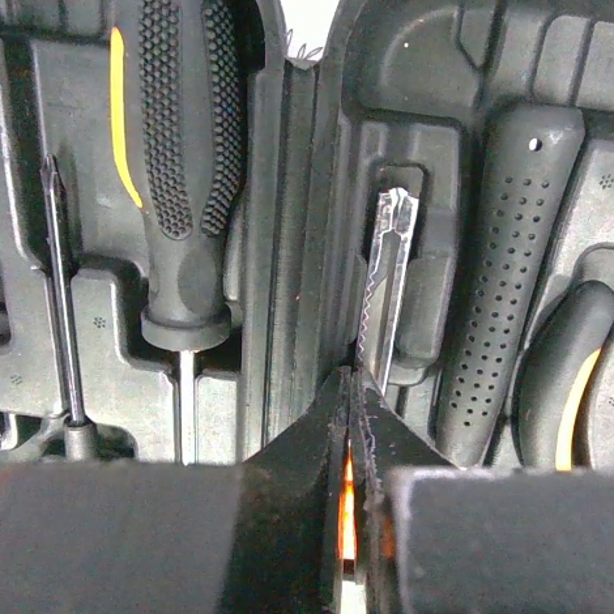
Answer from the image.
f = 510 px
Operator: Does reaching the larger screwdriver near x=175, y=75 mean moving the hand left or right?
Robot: Left
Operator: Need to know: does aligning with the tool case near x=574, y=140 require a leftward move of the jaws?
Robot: No
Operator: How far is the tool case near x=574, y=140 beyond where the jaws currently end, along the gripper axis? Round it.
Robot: ~1 inch
